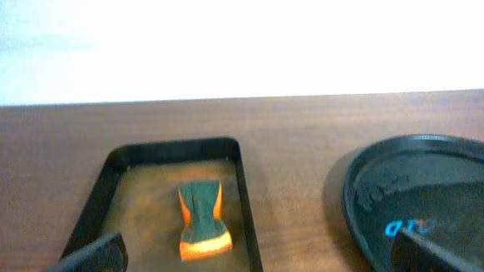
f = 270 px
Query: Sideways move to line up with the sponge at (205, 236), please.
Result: Left: 5.7 cm.
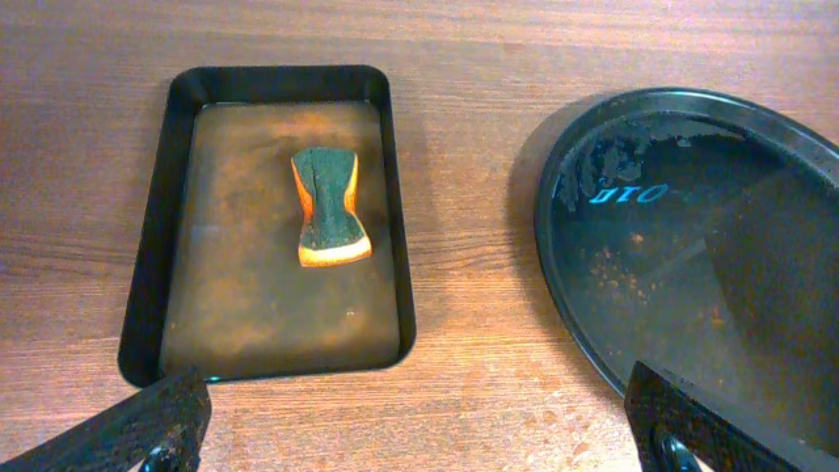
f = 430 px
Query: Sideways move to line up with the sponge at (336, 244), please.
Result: Left: 6.2 cm.
